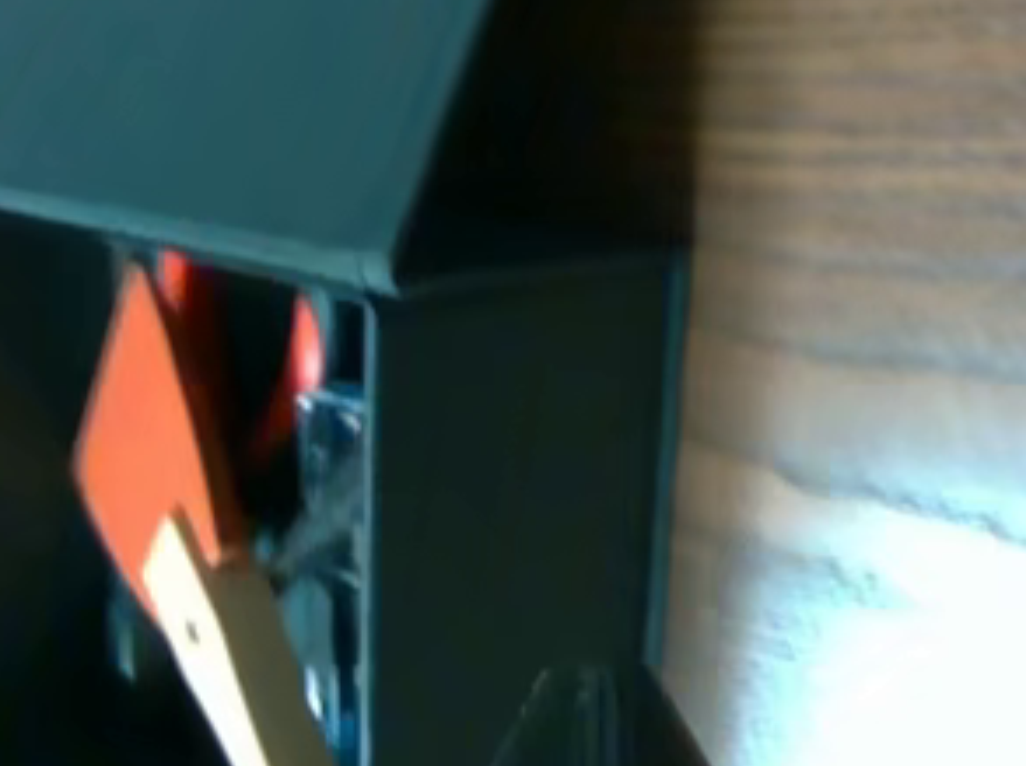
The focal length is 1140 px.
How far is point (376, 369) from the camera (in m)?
0.170
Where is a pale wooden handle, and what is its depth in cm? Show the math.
Position in the image: (211, 606)
Opposite edges: (230, 755), (313, 719)
Apparent size = √((313 − 230)² + (755 − 719)²) = 90 px
Actual size ≈ 2.2 cm
Depth = focal length × actual size ÷ apparent size = 1140 × 2.2 ÷ 90 = 27.9 cm
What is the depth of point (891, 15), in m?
0.196
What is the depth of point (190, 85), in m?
0.201
